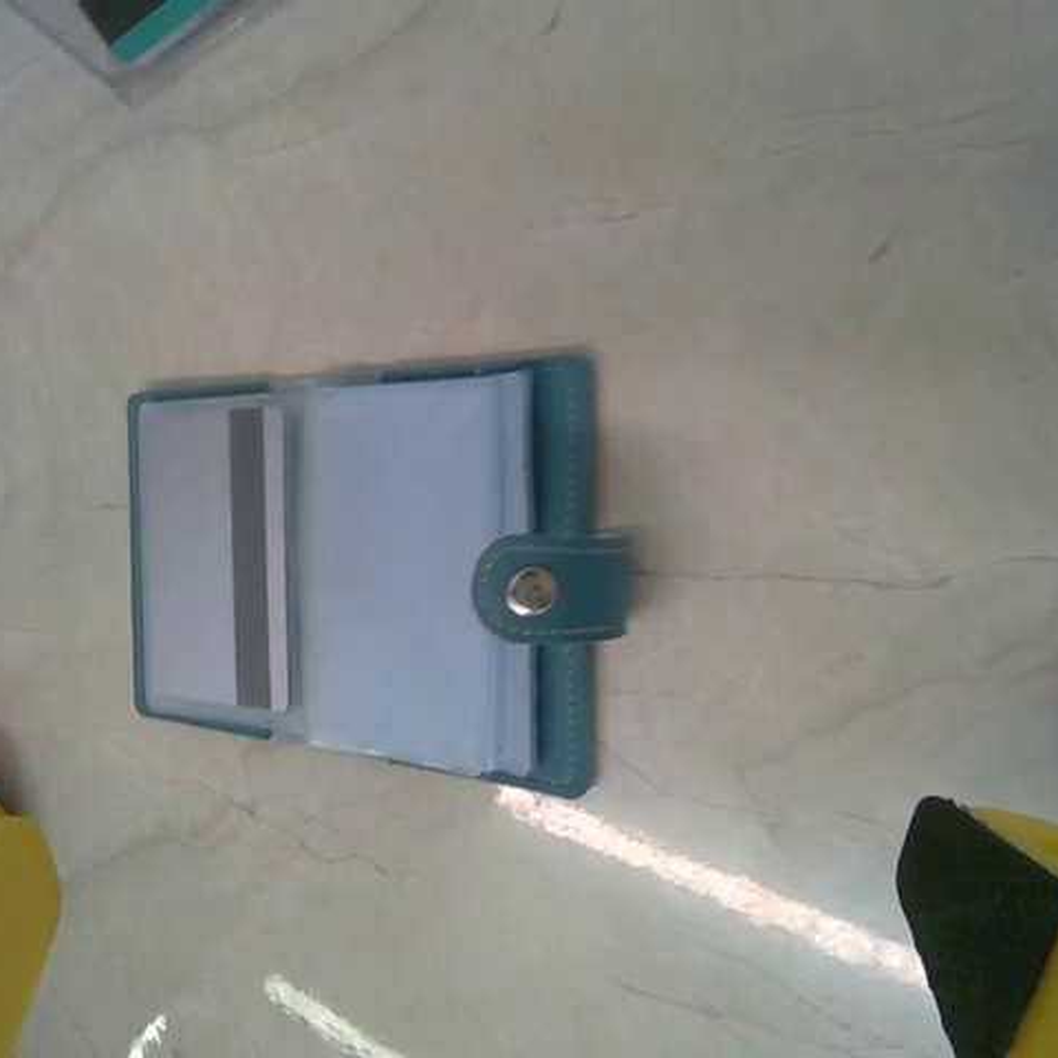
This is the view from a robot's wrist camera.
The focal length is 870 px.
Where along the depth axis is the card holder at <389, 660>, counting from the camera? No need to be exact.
About 22 centimeters

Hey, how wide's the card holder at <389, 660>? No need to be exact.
About 10 centimeters

